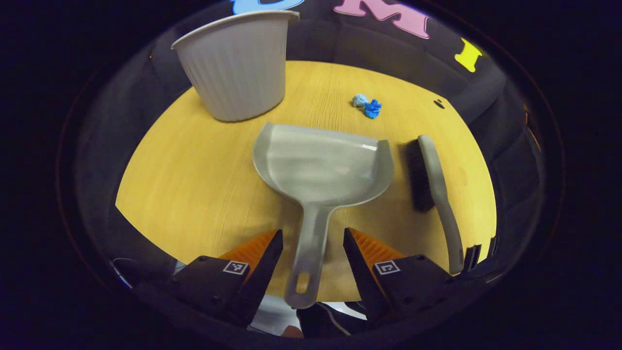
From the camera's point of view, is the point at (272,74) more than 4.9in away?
yep
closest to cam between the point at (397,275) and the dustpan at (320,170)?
the point at (397,275)
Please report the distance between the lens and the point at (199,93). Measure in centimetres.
roughly 18.9cm
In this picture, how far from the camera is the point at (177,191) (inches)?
roughly 8.1in
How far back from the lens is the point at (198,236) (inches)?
roughly 6.9in
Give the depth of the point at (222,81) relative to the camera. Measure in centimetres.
roughly 16.9cm
